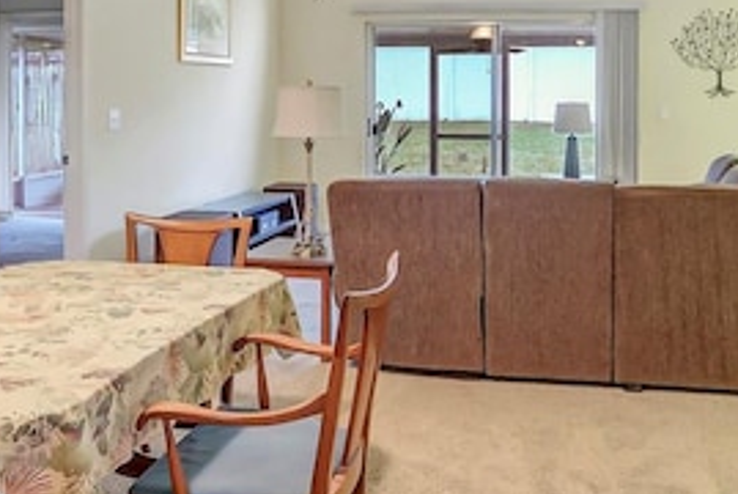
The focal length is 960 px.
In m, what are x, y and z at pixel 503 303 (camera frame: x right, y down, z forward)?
(0.55, 0.22, 4.16)

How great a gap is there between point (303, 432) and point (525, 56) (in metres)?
6.37

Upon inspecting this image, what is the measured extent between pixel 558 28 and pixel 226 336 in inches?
252

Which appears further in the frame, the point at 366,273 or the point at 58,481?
the point at 366,273

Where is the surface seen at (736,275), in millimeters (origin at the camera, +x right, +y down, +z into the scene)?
(1438, 97, 4002)

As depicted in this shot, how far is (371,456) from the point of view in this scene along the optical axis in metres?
3.33

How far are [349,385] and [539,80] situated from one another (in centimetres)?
497

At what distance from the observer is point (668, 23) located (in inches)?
311

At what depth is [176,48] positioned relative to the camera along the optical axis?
245 inches

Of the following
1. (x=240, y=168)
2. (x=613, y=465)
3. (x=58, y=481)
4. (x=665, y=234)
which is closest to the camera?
(x=58, y=481)

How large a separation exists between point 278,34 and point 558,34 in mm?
2392

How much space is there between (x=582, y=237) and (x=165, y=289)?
6.62 ft

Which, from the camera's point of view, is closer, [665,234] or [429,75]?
[665,234]

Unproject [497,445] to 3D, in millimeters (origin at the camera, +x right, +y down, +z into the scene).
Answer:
(432, 673, 3477)

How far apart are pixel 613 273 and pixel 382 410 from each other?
1107mm

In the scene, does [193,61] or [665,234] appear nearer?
[665,234]

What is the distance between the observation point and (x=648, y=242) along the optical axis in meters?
4.02

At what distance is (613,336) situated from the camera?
4137mm

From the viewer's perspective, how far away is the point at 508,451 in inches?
135

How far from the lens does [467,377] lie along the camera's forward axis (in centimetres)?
428

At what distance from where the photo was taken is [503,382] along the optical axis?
13.9 ft

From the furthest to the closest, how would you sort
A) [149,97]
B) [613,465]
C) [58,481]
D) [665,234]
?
[149,97]
[665,234]
[613,465]
[58,481]

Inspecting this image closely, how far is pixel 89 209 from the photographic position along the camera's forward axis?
524 cm
